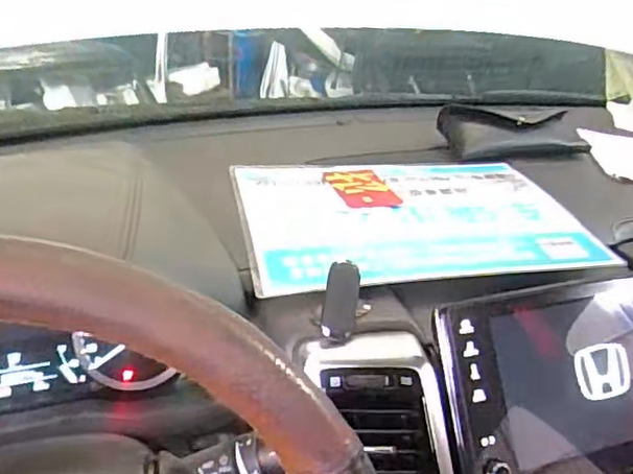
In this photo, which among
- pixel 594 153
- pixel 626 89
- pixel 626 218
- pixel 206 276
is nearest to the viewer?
pixel 206 276

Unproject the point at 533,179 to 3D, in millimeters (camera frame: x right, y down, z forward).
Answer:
(225, -60, 648)

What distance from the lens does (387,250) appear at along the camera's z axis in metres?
0.515

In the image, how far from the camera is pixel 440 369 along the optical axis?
423 mm

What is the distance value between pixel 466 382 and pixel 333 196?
224 mm

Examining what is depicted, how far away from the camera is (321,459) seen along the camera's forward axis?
0.254 meters

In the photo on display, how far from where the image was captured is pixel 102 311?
0.235 meters

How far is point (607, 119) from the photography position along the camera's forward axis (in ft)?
2.753

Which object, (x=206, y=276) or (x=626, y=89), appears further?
(x=626, y=89)

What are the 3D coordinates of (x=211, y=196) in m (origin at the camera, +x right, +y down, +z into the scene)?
(-0.090, -0.035, 0.538)

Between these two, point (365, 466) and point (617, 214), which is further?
point (617, 214)

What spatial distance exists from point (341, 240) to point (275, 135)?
0.818 feet

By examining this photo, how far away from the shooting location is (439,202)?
0.586 metres

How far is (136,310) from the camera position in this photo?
0.239 metres

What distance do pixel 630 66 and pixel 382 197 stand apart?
54.9 centimetres

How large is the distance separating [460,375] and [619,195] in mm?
321

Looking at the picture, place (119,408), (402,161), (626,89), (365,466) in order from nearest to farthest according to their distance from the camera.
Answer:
(365,466)
(119,408)
(402,161)
(626,89)

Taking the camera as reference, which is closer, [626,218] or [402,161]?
[626,218]

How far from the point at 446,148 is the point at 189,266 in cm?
38.0

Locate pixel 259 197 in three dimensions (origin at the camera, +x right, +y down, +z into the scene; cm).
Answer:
(-5.1, -3.5, 56.3)

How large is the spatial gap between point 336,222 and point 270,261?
3.26 inches

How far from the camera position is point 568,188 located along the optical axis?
621mm

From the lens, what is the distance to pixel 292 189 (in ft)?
1.920
